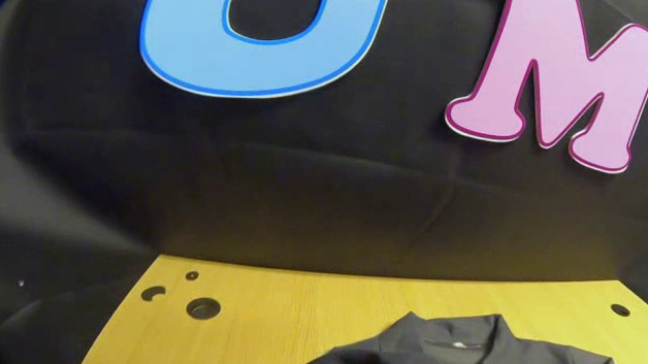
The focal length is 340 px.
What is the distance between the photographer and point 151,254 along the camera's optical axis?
1.770 feet

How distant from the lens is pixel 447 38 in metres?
0.347

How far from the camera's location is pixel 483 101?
0.372 m

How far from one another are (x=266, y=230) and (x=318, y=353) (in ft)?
0.717

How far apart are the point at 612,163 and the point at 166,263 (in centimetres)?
80.7

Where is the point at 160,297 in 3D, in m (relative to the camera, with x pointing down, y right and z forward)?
(0.192, -0.278, 0.463)

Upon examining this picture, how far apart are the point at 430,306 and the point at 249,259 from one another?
0.320 m

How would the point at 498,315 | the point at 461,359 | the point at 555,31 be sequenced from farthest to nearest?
the point at 498,315 → the point at 461,359 → the point at 555,31

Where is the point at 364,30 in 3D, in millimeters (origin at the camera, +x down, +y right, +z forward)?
(-201, 35, 346)

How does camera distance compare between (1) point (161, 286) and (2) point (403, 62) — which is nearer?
(2) point (403, 62)

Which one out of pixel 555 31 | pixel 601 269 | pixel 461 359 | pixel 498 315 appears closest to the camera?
pixel 555 31

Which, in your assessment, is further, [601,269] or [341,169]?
[601,269]

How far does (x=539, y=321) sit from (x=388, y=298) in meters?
0.281

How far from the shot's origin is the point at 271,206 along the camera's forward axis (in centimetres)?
47.3

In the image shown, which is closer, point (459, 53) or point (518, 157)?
point (459, 53)

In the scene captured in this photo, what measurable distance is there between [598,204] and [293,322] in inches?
22.19

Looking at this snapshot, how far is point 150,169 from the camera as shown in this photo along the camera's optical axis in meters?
0.436

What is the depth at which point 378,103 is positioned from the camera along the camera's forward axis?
38.8 cm

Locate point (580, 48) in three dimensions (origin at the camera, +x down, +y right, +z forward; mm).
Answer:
(-233, 327, 321)

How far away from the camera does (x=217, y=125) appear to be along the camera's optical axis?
40.5 centimetres

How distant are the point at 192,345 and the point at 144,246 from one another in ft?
0.792

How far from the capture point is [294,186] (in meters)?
0.451

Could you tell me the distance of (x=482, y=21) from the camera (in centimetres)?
33.2
